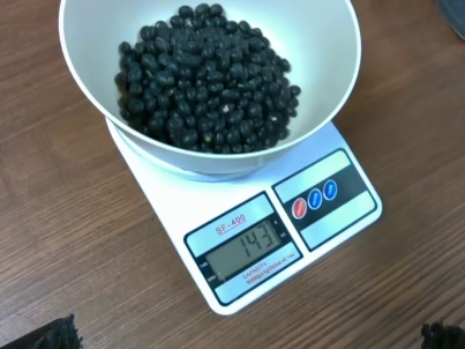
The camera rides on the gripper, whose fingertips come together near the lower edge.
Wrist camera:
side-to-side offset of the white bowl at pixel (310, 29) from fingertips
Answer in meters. right: 0.033
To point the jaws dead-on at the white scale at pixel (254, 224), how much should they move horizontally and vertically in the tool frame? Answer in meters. left: 0.005, down: 0.055
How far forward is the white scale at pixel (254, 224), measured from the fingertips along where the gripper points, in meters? 0.163
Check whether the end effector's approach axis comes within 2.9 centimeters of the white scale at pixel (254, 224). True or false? False.
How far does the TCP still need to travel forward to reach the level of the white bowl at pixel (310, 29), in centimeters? 20.4
